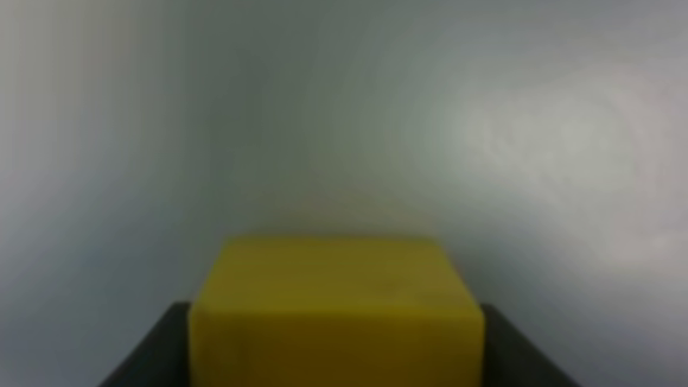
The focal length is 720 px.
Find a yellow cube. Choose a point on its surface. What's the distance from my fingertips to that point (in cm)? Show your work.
Where the fingertips would meet: pixel (334, 330), depth ≈ 12.4 cm
Yellow cube: pixel (323, 335), depth ≈ 10.1 cm
Ahead = object depth − fingertip depth = 10.1 − 12.4 = -2.3 cm
Right of the fingertips ≈ -0.2 cm
Down from the fingertips ≈ -0.5 cm
Straight-line distance = √(ahead² + right² + down²) = √((-2.3)² + (-0.2)² + (-0.5)²) = 2.4 cm
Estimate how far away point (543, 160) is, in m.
0.132
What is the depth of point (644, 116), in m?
0.129
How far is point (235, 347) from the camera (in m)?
0.102
